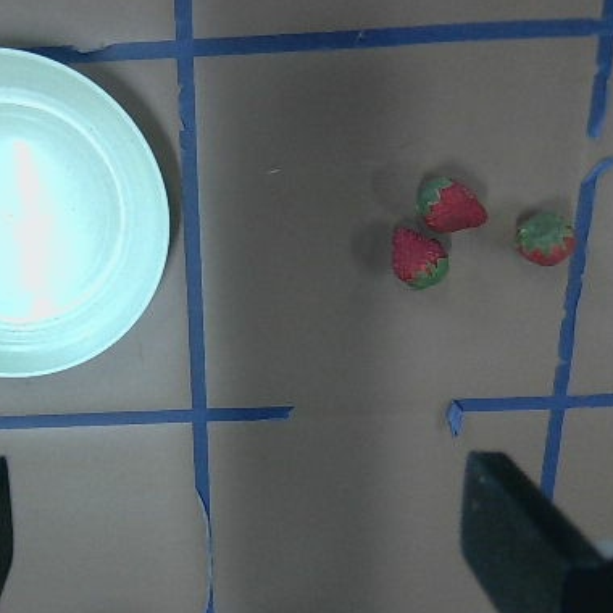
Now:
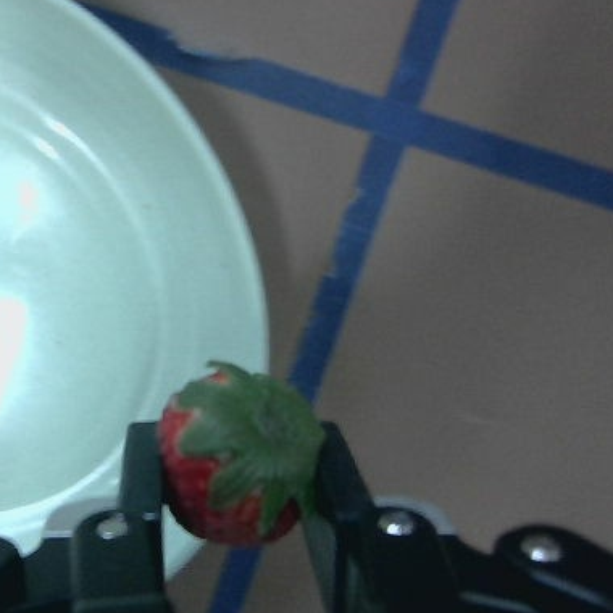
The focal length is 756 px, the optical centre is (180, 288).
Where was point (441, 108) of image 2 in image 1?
[201, 34]
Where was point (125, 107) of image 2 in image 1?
[63, 88]
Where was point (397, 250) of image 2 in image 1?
[209, 106]
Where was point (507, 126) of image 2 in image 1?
[233, 32]
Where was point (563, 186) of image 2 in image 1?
[268, 49]
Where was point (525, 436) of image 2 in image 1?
[301, 170]
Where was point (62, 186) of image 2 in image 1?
[49, 134]
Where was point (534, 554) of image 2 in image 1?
on the gripper
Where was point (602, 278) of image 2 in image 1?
[303, 84]
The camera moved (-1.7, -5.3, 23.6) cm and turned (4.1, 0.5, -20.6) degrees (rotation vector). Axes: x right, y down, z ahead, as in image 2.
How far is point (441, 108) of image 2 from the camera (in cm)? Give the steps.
Match in image 1: (201, 34)
Lens distortion: small
With the camera's turn undone = (201, 34) rotated by (-4.1, -0.5, 20.6) degrees = (271, 114)
Disparity in x = 271 - 441 = -170 px
Pixels from centre = 271 - 180 = 91 px
Depth = (focal length * move right - pixels from centre * move ahead) / disparity = (756 * (-1.7) - 91 * 23.6) / (-170) = (-1285.2 - 2147.6) / (-170) = -3432.8 / (-170) = 20.2 cm
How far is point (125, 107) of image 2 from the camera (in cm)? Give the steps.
Match in image 1: (63, 88)
Lens distortion: small
With the camera's turn undone = (63, 88) rotated by (-4.1, -0.5, 20.6) degrees = (126, 115)
Disparity in y = 115 - 107 = 8 px, too small to triangulate
Estimated depth ≈ 19.3 cm
